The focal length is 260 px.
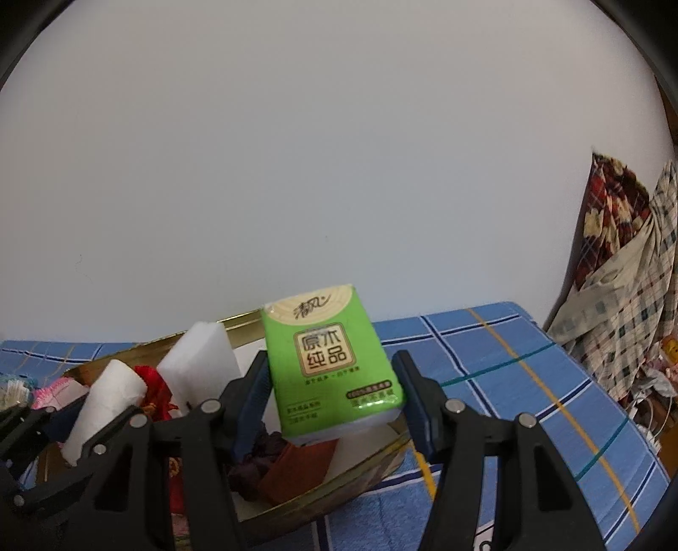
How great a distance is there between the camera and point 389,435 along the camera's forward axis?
0.164 meters

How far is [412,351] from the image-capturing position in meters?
0.268

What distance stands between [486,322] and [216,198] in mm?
361

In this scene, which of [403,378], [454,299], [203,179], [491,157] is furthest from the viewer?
[454,299]

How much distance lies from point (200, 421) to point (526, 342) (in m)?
0.342

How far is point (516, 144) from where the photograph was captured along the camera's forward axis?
248mm

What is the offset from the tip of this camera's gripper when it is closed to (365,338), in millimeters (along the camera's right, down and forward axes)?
(12, -16, -26)

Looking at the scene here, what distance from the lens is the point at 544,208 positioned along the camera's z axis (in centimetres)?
29.6

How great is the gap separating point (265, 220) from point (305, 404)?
0.212 metres

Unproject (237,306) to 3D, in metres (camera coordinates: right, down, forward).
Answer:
(-0.111, 0.021, 0.289)

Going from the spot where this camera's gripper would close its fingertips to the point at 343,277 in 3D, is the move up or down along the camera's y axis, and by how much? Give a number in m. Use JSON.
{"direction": "up", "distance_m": 0.049}

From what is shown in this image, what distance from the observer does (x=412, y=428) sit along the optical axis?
0.256 ft

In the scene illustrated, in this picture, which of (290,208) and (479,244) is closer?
(290,208)

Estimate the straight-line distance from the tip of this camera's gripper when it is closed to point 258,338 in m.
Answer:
0.164

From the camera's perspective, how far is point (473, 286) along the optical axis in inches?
12.99

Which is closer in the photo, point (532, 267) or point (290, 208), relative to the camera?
point (290, 208)

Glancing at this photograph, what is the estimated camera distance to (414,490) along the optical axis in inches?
5.05

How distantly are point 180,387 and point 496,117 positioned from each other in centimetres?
42.7

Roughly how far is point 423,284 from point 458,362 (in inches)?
4.38

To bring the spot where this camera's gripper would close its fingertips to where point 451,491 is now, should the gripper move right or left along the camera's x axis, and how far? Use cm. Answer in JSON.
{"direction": "right", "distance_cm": 2.6}

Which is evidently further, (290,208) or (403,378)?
(290,208)

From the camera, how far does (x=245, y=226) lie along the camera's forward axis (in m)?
0.255

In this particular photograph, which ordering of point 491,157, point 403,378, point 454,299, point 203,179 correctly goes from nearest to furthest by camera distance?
point 403,378 < point 203,179 < point 491,157 < point 454,299

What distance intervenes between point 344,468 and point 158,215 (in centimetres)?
29.8

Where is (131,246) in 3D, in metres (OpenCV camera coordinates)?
(-0.239, -0.050, 0.238)

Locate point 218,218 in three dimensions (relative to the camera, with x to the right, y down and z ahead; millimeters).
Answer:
(-120, -74, 247)

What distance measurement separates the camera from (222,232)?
253 mm
